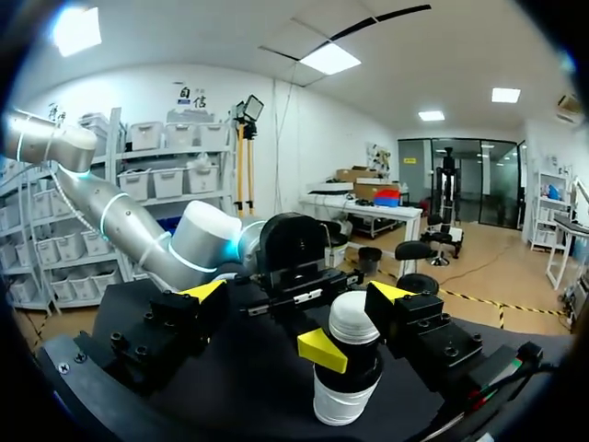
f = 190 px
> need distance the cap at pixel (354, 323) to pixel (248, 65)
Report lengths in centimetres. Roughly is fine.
About 277 cm.
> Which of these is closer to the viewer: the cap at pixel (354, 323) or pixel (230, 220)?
It's the cap at pixel (354, 323).
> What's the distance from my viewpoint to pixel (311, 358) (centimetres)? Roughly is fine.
It's 12 cm away.
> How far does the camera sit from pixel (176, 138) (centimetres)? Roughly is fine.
I'd say 135 cm.
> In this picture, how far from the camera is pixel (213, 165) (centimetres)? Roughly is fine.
Pixel (213, 165) sits about 154 cm away.
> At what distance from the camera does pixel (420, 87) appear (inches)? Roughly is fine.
Around 84 in.
